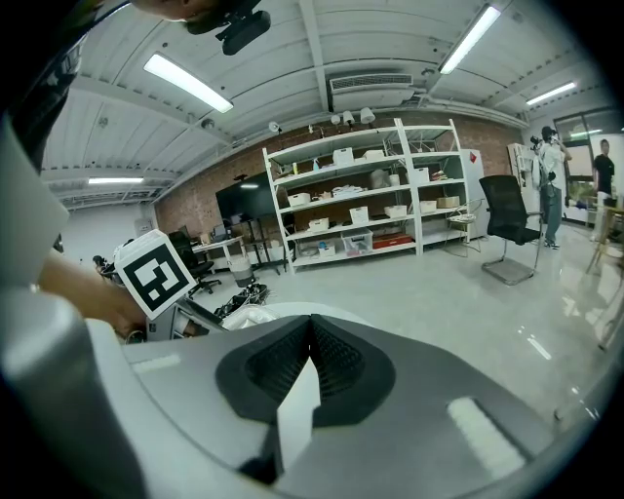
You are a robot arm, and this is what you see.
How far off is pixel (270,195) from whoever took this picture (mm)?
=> 2255 millimetres
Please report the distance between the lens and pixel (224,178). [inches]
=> 107.7 inches
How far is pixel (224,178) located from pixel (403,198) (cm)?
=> 351.4 centimetres
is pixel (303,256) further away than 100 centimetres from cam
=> yes
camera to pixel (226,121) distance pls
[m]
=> 1.930 metres
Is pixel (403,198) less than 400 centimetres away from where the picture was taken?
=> yes
